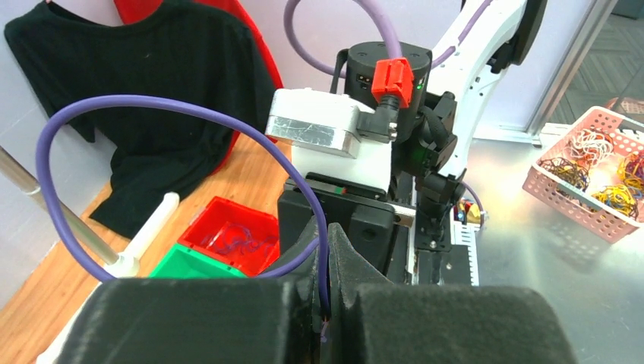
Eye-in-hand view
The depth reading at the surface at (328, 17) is 74.4 centimetres.
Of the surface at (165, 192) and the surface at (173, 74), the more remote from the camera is the surface at (165, 192).
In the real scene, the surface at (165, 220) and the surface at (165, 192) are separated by 6.6 centimetres, point to point.
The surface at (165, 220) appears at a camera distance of 71.7 centimetres.
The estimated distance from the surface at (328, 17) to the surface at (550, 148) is 57.0 centimetres.
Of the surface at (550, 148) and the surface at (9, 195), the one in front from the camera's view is the surface at (9, 195).
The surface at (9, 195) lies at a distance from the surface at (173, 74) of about 37.6 centimetres.
